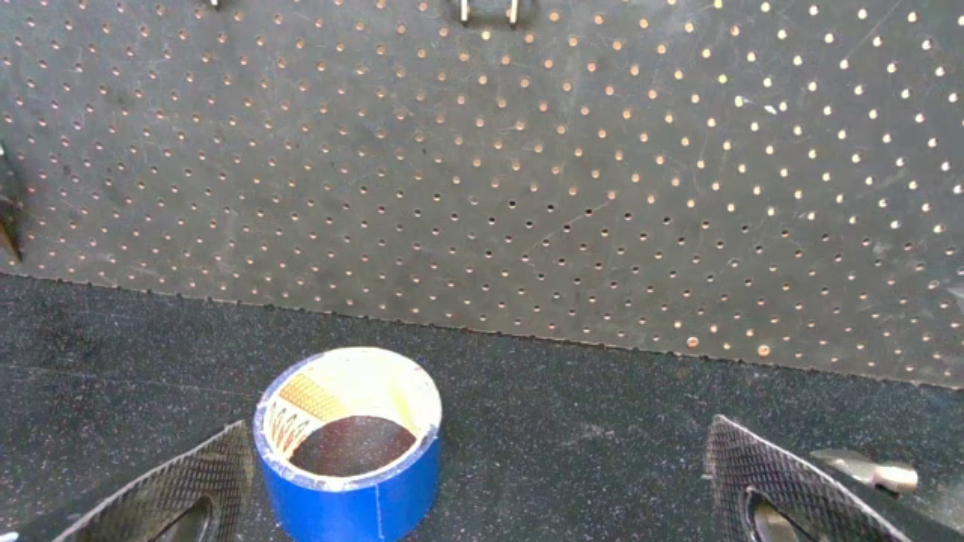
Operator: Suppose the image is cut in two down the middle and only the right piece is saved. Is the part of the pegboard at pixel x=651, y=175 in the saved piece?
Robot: yes
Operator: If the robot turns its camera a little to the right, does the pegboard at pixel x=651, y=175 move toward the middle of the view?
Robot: yes
